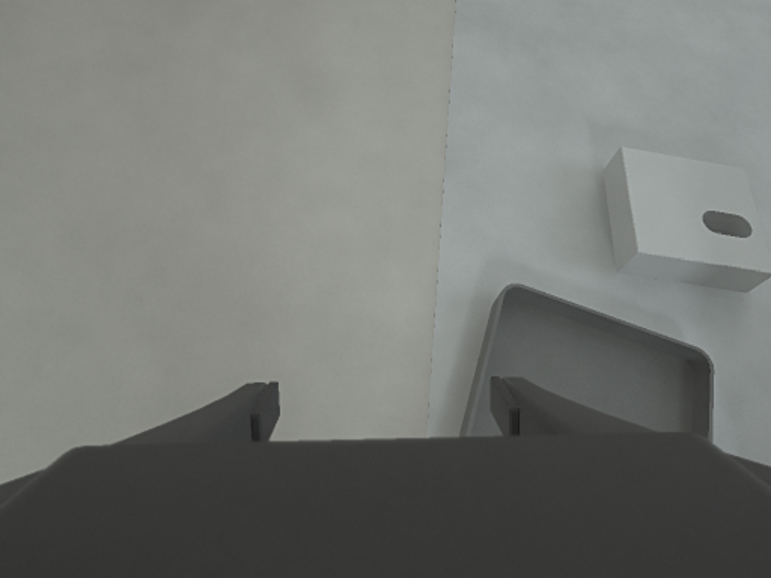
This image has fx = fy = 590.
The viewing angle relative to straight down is 30°.
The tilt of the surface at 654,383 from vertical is 90°.
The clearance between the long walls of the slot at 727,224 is 15 mm.
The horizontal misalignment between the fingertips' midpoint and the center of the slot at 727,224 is 244 mm.
